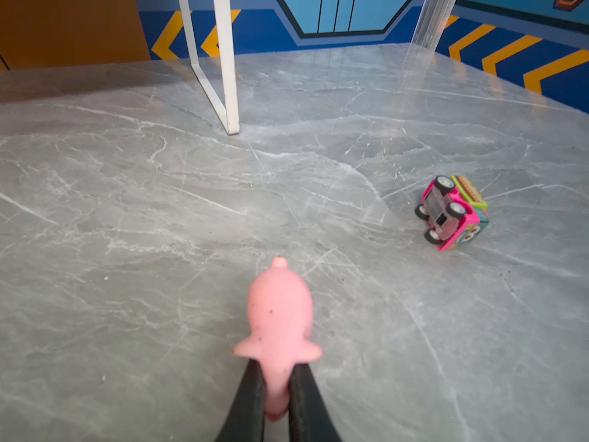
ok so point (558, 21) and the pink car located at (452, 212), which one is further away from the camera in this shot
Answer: I'd go with point (558, 21).
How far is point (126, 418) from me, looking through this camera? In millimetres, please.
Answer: Looks like 101mm.
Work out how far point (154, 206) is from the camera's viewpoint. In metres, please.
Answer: 0.178m, roughly.
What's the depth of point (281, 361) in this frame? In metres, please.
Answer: It's 0.078m away.
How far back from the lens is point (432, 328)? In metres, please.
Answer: About 0.142m from the camera.
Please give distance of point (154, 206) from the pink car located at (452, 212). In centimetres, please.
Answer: Around 20.5cm, point to point.
